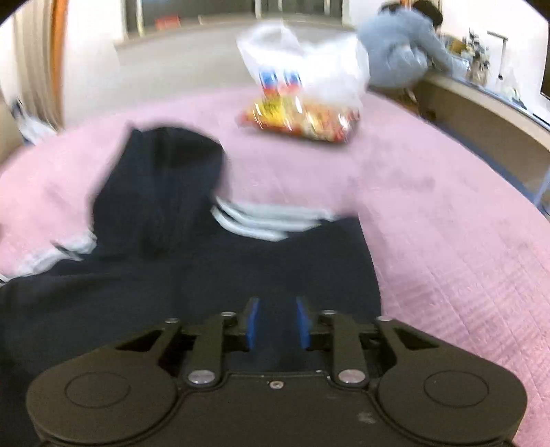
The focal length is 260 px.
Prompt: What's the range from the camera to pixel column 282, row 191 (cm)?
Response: About 40.9 centimeters.

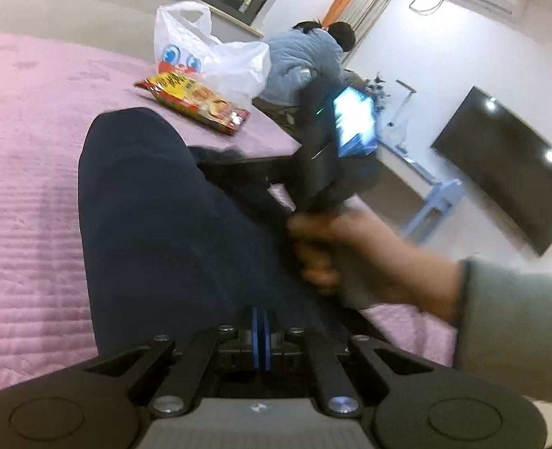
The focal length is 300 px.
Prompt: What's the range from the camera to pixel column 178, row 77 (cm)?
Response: About 57.8 centimeters.

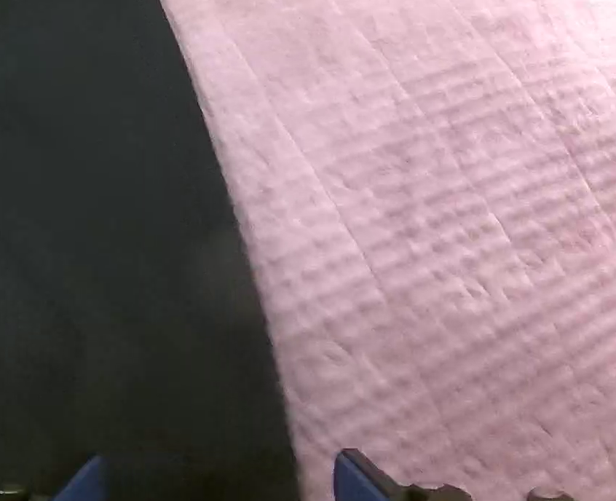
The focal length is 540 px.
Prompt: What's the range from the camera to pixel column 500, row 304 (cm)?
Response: About 26.0 centimeters.

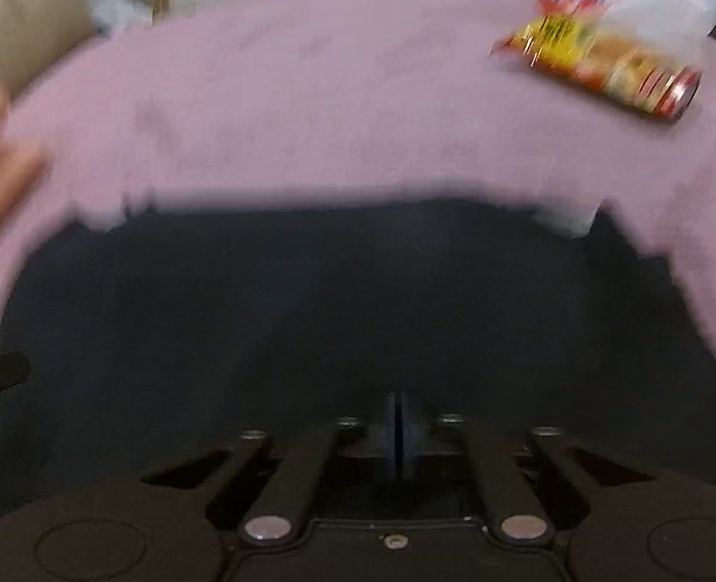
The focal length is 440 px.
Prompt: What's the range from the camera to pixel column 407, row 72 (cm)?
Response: About 52.2 centimeters.

